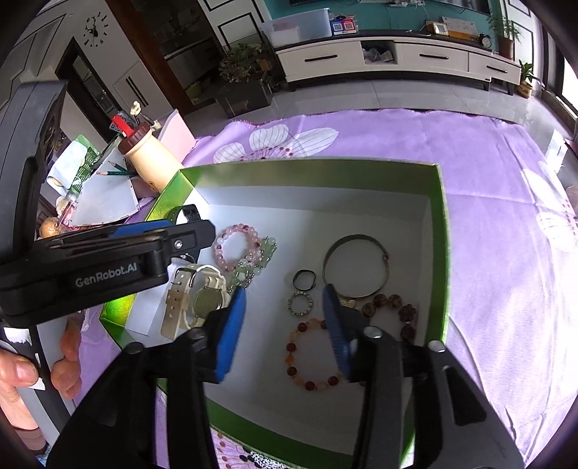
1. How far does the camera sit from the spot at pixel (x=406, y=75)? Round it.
Approx. 113 cm
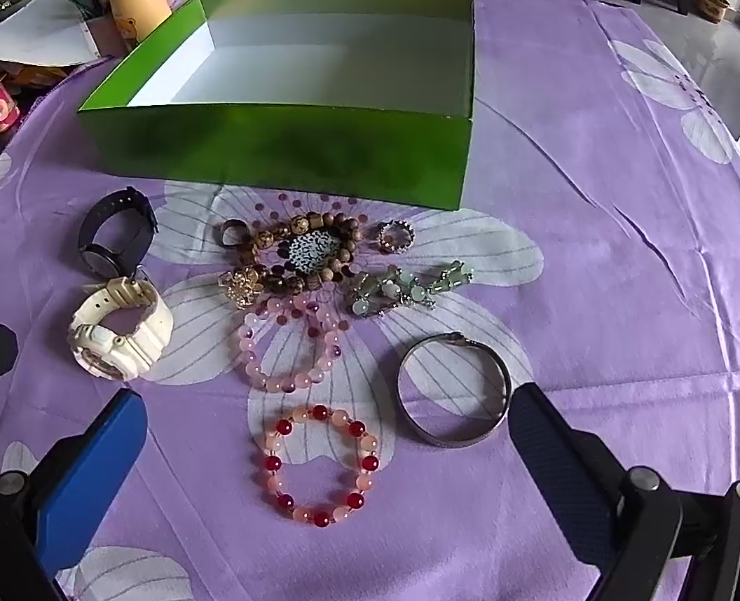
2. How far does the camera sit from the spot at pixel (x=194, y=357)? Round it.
Approx. 23 cm
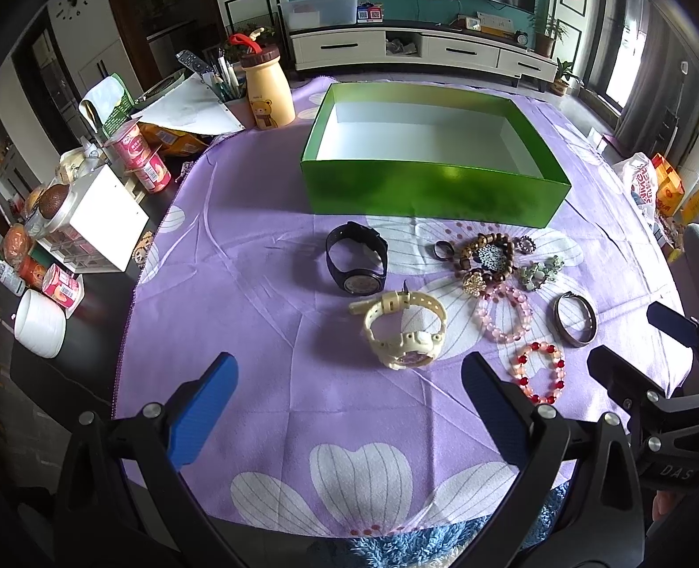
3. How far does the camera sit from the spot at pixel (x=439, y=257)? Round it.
Approx. 25 cm
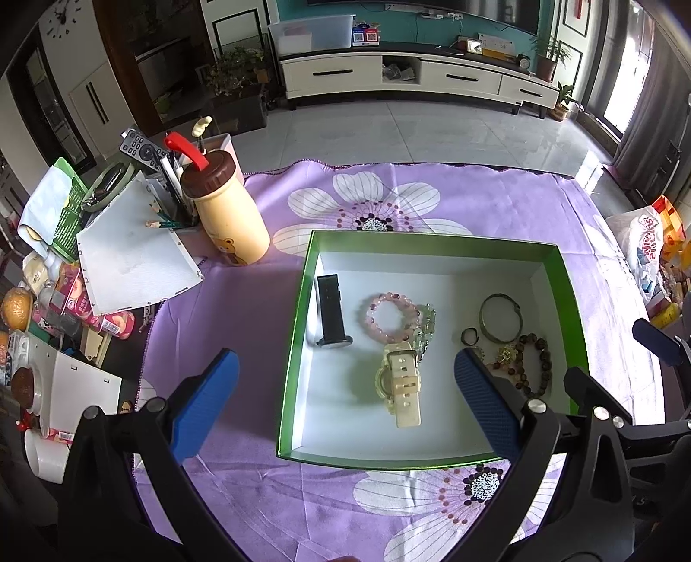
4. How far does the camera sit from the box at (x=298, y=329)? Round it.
Approx. 22 cm
